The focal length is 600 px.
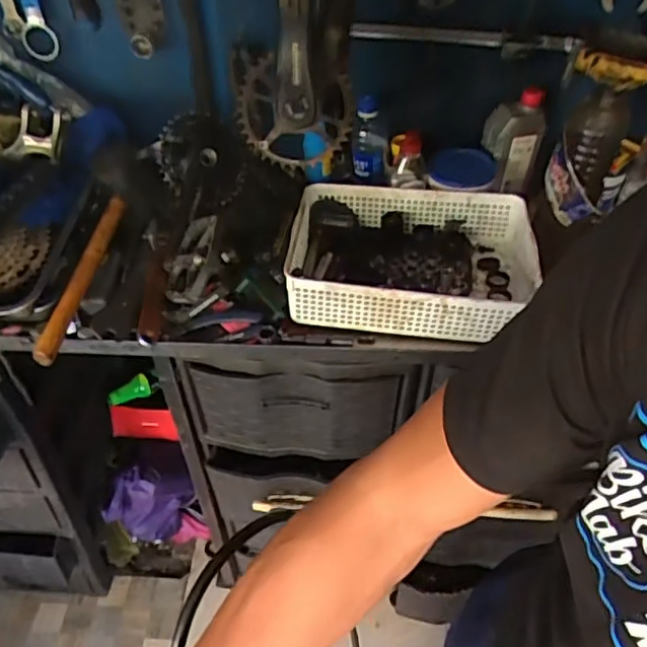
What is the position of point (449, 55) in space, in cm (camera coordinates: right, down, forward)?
(18.9, -40.1, 90.4)

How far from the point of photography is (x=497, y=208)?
35.54 inches

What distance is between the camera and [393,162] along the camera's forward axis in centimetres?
93.2

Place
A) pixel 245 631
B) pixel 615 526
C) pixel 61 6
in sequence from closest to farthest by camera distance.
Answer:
1. pixel 615 526
2. pixel 245 631
3. pixel 61 6

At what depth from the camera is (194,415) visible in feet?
3.130

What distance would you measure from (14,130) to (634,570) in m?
1.019

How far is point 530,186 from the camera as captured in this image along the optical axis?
3.302ft

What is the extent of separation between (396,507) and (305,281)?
0.407 metres

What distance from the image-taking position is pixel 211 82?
1.094 metres

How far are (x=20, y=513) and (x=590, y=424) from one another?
118.0cm

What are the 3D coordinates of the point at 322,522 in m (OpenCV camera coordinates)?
(0.000, 0.132, 0.401)

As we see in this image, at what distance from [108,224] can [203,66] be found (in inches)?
14.85

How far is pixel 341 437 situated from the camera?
937mm

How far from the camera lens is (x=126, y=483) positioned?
1.257 m

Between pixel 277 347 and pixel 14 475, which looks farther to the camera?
pixel 14 475

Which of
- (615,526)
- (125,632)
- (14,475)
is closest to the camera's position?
(615,526)

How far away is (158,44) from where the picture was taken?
94.0 centimetres

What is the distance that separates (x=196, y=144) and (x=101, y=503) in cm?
87.8

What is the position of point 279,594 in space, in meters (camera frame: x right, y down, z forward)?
(-0.029, 0.179, 0.398)

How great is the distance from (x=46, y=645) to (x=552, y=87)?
1.507m

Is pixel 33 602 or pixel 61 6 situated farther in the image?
pixel 33 602

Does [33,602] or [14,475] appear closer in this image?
[14,475]

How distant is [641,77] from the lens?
0.683 meters
